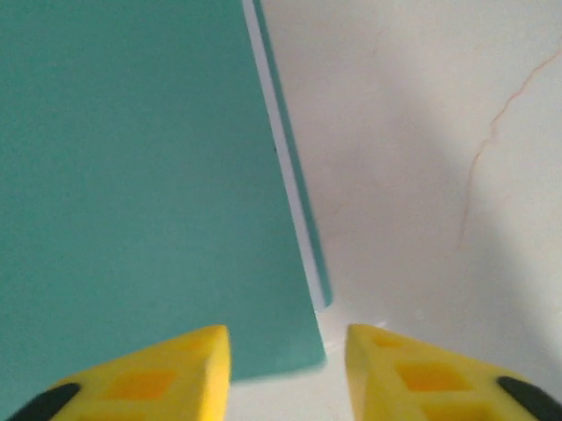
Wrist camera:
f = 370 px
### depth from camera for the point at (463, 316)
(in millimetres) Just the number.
245

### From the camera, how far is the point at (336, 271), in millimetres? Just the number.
234

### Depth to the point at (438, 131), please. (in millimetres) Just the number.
233

